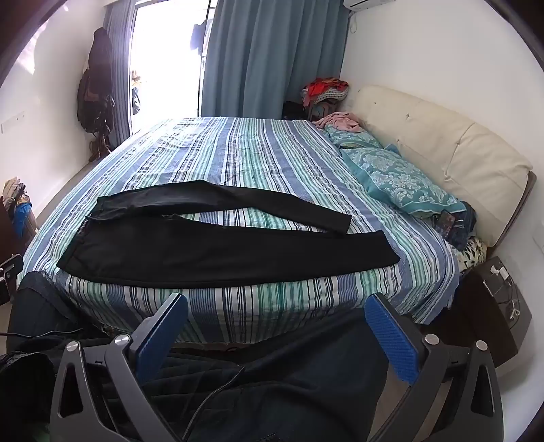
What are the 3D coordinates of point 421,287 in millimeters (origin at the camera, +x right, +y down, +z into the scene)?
(437, 160, 504)

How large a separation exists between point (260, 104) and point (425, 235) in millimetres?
2304

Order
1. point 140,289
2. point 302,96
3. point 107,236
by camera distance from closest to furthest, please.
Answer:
1. point 140,289
2. point 107,236
3. point 302,96

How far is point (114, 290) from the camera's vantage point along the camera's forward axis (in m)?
0.338

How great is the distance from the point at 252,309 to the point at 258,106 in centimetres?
243.8

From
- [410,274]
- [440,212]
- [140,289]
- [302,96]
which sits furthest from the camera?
[302,96]

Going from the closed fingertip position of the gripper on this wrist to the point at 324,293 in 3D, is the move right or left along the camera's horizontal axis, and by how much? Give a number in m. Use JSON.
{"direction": "right", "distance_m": 0.107}

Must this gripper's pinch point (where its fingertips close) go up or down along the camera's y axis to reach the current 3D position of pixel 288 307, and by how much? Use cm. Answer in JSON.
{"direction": "down", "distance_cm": 11.6}

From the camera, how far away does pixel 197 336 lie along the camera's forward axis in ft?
1.459

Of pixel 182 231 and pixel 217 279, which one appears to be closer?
pixel 217 279

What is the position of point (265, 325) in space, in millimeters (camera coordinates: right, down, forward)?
(-22, 208, 443)

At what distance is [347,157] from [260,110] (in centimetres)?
165.3

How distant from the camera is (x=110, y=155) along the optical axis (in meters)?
0.878

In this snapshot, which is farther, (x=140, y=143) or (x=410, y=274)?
(x=140, y=143)

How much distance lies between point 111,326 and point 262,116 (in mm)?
2528

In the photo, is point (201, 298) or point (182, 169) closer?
point (201, 298)

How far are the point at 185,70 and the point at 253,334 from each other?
3516mm

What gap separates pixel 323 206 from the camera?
68.3 cm

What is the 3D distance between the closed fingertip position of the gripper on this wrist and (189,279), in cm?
31.8

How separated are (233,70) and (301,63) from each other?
2.757 feet

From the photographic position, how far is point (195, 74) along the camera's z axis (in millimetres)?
2306

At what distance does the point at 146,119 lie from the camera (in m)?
2.592

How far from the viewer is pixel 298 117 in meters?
2.303

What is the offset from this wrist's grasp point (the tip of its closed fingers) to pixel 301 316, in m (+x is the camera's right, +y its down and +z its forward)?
(0.056, 0.148, 0.310)

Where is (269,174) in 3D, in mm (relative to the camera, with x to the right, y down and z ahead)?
(-26, -247, 857)

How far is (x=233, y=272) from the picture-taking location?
422 mm

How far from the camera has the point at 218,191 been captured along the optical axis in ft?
2.148
